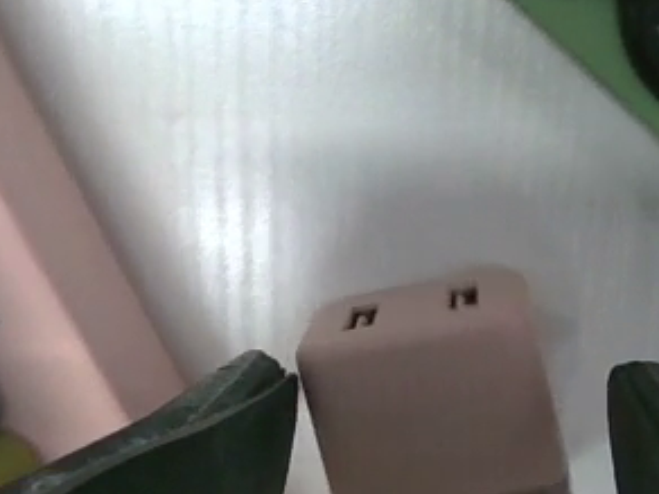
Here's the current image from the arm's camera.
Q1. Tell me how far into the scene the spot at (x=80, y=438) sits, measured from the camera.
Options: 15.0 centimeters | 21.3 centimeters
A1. 15.0 centimeters

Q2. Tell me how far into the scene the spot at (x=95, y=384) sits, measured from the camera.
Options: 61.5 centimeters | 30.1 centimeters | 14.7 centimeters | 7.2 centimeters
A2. 14.7 centimeters

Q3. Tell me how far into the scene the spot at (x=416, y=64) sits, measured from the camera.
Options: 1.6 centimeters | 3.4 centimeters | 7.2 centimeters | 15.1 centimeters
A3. 15.1 centimeters

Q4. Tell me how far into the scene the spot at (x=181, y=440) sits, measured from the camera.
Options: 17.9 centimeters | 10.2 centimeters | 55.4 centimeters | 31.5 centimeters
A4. 10.2 centimeters

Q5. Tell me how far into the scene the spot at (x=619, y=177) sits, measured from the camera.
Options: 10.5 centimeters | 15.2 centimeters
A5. 15.2 centimeters

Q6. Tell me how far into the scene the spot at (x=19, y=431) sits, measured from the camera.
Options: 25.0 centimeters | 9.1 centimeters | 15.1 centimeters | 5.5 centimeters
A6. 15.1 centimeters

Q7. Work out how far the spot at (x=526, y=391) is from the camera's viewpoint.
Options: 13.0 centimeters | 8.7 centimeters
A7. 13.0 centimeters

